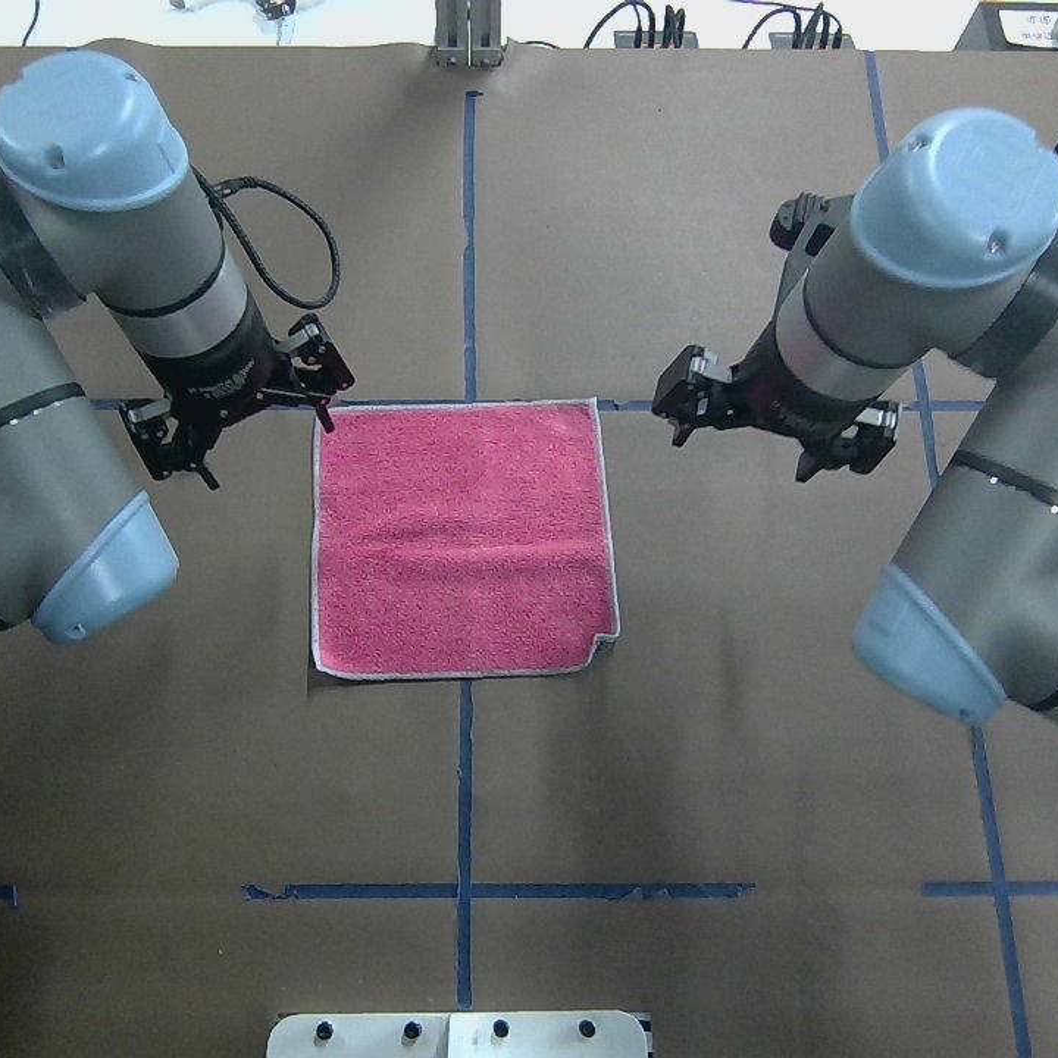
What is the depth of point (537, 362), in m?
0.92
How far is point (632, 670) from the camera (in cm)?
81.8
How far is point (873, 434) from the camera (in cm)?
64.5
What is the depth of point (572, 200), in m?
0.98
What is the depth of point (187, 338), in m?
0.57
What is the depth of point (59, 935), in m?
0.74
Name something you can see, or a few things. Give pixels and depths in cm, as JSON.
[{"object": "black tray under cup", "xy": [995, 27], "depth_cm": 110.1}, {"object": "aluminium frame post", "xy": [466, 33], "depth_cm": 98.9}]
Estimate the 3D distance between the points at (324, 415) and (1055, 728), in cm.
61.0
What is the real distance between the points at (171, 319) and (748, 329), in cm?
55.8
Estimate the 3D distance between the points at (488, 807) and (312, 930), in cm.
15.5
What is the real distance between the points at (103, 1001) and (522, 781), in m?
0.34
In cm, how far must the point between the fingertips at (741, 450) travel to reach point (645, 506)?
13.9
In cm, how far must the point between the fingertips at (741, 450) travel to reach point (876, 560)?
19.6
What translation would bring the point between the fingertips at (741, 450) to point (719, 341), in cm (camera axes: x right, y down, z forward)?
2.5, -11.2, 18.6
